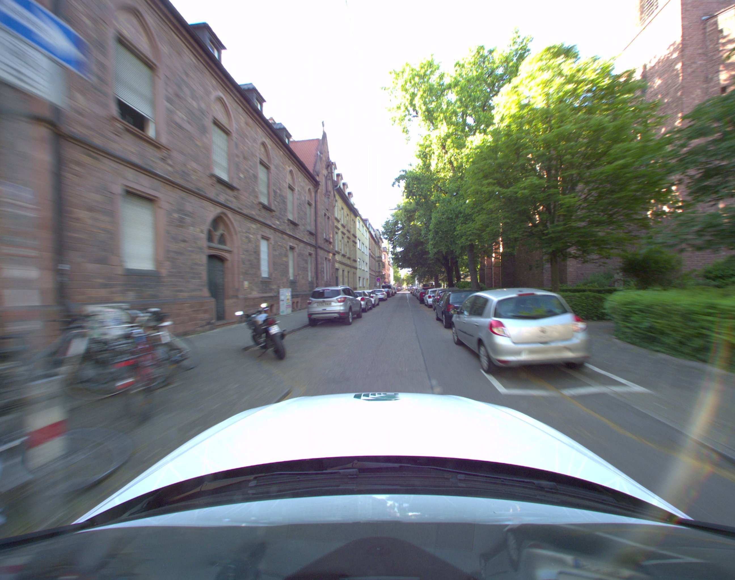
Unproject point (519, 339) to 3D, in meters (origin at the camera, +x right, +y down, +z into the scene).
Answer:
(2.42, 0.83, 4.55)

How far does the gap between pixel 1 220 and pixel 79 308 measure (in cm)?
190

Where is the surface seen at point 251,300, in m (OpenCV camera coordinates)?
(-5.31, 0.53, 12.11)

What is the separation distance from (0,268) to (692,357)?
1252 cm

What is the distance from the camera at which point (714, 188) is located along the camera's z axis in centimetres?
749

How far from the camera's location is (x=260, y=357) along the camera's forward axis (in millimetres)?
6627

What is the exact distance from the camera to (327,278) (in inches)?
930

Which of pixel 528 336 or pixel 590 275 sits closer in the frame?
pixel 528 336

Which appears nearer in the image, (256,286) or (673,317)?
(673,317)

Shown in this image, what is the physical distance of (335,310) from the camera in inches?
440

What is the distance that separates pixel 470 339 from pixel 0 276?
347 inches

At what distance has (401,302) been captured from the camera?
86.8 ft

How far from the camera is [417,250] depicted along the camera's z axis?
108 ft

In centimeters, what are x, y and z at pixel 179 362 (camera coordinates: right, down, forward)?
(-309, 118, 441)

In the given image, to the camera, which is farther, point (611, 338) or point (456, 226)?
point (456, 226)

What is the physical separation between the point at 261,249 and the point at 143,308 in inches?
274

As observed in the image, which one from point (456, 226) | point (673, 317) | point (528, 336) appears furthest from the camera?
point (456, 226)

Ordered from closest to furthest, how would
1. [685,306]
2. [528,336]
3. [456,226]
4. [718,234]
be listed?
[528,336]
[685,306]
[718,234]
[456,226]

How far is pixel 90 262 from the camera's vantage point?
602 centimetres

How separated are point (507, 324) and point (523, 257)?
2958cm

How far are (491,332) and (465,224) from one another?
38.8 feet

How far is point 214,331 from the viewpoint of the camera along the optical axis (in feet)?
32.0

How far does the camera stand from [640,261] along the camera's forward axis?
1332 cm
